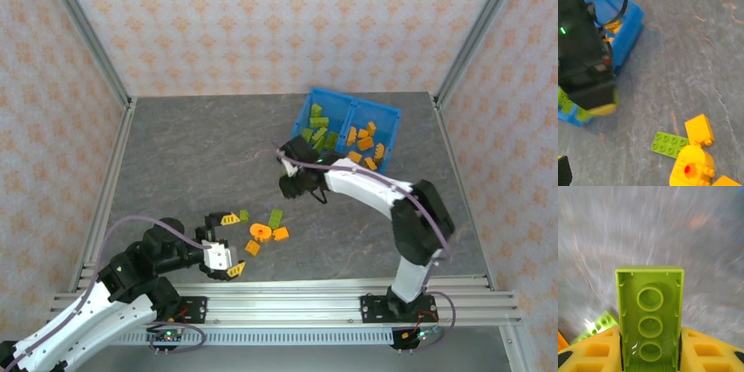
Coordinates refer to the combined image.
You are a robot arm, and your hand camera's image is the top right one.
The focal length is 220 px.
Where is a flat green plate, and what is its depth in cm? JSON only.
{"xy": [669, 144], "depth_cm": 32.8}
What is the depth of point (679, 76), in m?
0.403
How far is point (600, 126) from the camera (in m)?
0.458
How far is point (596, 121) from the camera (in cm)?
47.4
